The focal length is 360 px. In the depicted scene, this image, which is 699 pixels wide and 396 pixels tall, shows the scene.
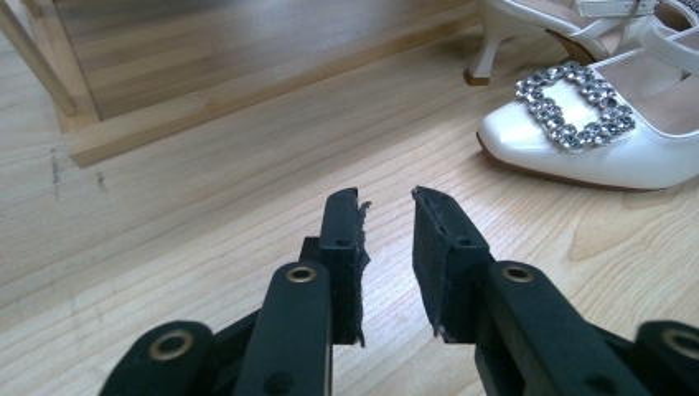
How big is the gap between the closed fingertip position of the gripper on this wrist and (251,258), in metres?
0.085

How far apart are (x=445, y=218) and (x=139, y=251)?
0.150 m

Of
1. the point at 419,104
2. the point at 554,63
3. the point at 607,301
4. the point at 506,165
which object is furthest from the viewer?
the point at 554,63

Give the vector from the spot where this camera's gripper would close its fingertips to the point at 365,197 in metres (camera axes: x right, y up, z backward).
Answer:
(-0.002, 0.003, -0.083)

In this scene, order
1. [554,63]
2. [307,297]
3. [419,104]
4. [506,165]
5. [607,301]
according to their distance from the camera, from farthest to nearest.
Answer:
1. [554,63]
2. [419,104]
3. [506,165]
4. [607,301]
5. [307,297]

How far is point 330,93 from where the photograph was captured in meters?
0.249

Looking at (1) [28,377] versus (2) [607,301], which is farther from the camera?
(2) [607,301]

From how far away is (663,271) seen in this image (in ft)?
0.574

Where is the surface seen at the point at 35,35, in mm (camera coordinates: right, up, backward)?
(-227, 118, -257)

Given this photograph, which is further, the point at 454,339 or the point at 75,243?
the point at 75,243

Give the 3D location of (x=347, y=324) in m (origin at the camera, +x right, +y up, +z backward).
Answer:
(-0.001, -0.028, -0.079)

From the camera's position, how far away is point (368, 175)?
205 mm

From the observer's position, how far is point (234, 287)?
16.0cm

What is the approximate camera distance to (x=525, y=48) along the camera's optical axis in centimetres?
30.1

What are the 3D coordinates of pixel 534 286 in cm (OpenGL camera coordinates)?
(3.4, -1.6, -6.6)

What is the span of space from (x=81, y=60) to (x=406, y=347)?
28.1 cm

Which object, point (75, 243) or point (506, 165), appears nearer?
point (75, 243)

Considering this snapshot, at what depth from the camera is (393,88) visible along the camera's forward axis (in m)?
0.257

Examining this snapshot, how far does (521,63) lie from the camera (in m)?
0.286

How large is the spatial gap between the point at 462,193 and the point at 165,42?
0.794 ft

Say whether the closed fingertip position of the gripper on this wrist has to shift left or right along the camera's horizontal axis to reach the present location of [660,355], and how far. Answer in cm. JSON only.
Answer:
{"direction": "right", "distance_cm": 3.7}

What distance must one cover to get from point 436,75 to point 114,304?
0.808ft

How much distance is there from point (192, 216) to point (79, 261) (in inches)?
2.04

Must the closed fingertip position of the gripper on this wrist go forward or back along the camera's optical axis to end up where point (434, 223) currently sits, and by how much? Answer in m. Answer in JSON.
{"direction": "back", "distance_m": 0.025}

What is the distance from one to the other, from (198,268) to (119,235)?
46 millimetres

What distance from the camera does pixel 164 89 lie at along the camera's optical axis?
23.3 cm

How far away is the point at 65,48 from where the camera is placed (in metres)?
0.250
